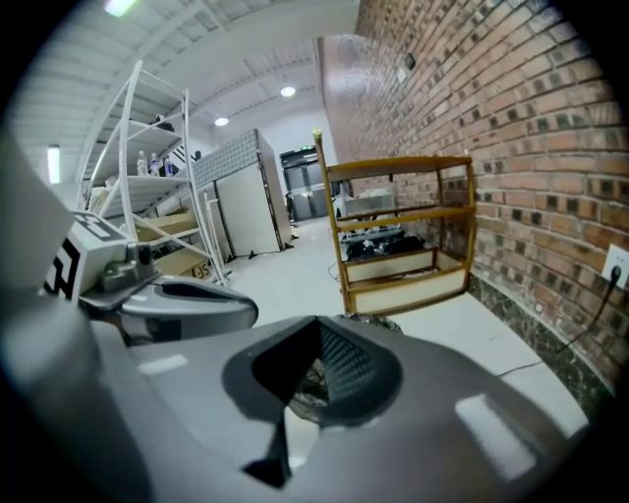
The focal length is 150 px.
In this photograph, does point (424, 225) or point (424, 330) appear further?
point (424, 225)

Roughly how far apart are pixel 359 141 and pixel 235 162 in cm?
196.7

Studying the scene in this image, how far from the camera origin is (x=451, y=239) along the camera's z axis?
70.5 centimetres

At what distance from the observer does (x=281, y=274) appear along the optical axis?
54.44 inches

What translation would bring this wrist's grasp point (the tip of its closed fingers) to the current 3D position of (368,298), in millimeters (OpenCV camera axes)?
(228, 167, 495)

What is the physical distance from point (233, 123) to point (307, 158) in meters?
3.667

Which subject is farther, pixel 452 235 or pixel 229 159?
pixel 229 159

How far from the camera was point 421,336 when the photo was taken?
0.469 metres

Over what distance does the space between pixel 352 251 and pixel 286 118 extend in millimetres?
6160

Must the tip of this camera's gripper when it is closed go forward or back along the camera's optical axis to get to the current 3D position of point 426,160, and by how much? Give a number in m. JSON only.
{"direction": "forward", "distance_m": 0.326}

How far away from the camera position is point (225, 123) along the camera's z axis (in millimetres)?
4408

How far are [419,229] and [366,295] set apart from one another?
86.5cm

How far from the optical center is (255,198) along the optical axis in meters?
1.979

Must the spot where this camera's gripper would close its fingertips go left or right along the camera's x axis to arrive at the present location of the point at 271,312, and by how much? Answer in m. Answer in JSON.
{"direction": "left", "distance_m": 0.266}

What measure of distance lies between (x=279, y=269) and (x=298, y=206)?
439.3 cm

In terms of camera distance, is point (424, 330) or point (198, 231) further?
point (198, 231)

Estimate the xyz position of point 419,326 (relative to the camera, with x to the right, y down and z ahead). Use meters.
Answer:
(0.438, 0.341, 0.515)

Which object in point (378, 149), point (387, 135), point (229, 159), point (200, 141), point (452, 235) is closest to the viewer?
point (452, 235)

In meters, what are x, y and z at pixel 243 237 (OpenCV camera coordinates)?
(-1.159, -0.155, 2.205)

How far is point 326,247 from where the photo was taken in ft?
6.349

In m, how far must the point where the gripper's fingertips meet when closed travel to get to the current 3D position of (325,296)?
0.845

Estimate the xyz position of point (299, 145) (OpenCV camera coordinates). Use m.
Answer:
(-0.652, -3.807, 4.937)

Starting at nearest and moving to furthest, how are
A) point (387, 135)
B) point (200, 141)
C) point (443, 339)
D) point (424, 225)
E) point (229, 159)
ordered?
point (443, 339) → point (424, 225) → point (387, 135) → point (229, 159) → point (200, 141)

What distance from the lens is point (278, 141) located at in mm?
4937

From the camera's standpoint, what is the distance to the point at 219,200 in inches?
81.55

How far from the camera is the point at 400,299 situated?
59.5cm

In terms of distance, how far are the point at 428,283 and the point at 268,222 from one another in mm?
1971
